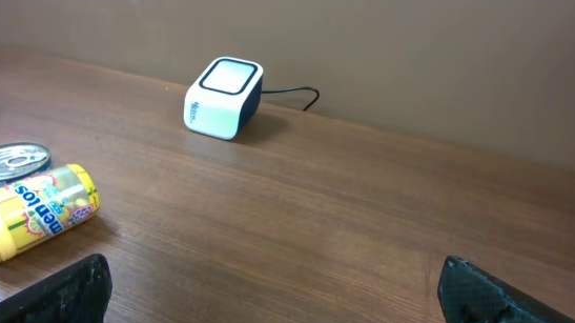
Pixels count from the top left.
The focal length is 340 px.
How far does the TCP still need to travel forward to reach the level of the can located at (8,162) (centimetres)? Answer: I'd say 24.1 cm.
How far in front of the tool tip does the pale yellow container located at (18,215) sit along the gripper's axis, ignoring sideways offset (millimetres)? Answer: Around 152 mm forward.
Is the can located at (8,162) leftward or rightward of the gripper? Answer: Easy: left.
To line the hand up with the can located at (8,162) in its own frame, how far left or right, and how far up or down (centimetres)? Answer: The in-plane displacement from the gripper axis to the can located at (8,162) amounts to 28.1 cm to the left and 9.1 cm down.
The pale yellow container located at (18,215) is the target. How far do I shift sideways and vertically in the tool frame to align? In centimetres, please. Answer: It's 20.9 cm to the left and 9.3 cm down.
